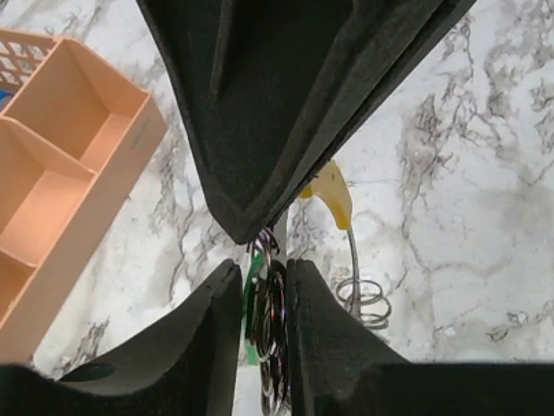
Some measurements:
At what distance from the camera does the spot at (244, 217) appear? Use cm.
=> about 11.9 cm
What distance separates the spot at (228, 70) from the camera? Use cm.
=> about 9.7 cm
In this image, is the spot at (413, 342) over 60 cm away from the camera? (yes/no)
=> no
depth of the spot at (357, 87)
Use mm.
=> about 80 mm
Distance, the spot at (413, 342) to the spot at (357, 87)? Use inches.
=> about 11.3 in
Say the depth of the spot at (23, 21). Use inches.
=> about 23.2 in
